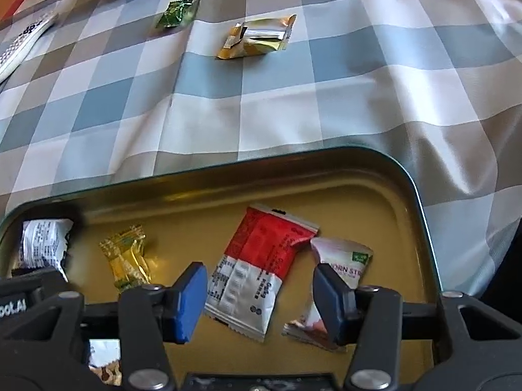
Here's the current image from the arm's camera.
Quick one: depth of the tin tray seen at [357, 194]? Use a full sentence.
In camera coordinates, the tin tray seen at [357, 194] has a depth of 228 mm.
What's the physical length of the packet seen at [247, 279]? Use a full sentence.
At full length, the packet seen at [247, 279] measures close to 75 mm.
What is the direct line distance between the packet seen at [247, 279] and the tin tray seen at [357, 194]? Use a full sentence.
In the real scene, the packet seen at [247, 279] and the tin tray seen at [357, 194] are separated by 84 mm, point to point.
